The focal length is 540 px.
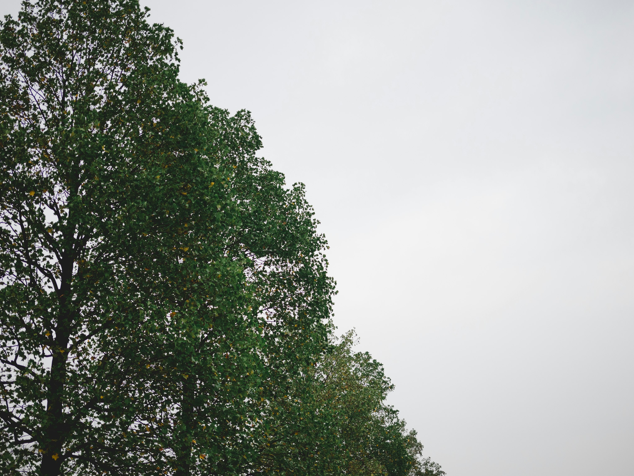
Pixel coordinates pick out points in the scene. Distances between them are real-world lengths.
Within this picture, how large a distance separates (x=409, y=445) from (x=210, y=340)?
4582 cm

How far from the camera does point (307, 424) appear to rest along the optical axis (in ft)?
65.2

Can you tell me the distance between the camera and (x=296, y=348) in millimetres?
21058

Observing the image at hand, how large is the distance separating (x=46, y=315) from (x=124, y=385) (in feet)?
9.04

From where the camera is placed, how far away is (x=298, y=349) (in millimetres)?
21015

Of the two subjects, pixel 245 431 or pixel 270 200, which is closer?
pixel 245 431

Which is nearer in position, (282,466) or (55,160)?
(55,160)

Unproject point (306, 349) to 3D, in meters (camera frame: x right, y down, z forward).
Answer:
(-0.43, 4.33, 21.16)

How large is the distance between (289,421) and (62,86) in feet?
44.6

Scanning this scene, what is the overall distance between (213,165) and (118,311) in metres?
6.33

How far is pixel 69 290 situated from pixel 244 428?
626 centimetres

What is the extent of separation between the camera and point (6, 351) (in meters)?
13.5

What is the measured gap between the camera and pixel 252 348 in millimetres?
16341

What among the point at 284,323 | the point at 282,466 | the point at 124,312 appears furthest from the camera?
the point at 284,323

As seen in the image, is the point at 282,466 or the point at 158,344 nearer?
the point at 158,344

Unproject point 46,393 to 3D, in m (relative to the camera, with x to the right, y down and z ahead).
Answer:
(-6.52, 3.74, 12.78)

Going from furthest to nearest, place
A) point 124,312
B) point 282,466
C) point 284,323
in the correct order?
point 284,323, point 282,466, point 124,312

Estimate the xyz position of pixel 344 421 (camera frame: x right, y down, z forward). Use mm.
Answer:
(1618, 10795, 32199)

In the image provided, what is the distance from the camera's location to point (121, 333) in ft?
45.3

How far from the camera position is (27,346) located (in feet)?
43.4

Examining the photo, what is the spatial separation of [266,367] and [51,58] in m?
12.0

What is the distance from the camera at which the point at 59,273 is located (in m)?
14.6

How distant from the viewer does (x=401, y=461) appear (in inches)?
1704
